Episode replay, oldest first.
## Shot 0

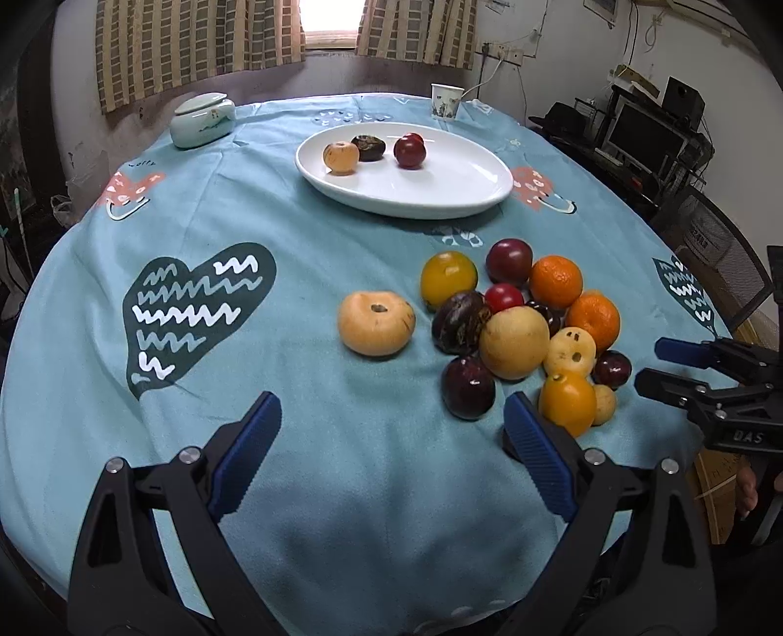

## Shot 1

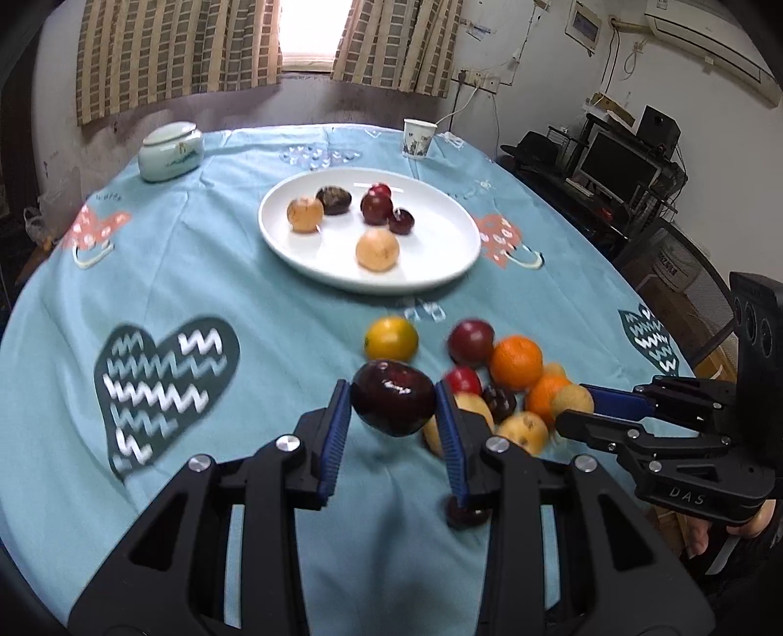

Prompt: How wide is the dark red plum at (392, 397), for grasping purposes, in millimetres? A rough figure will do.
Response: 34

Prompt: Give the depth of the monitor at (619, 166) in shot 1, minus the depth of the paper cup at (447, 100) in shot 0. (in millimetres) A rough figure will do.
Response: 525

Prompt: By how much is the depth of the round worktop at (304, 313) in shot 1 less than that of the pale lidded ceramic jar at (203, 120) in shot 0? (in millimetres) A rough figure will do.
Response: 121

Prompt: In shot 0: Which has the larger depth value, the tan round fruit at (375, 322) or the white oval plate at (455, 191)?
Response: white oval plate

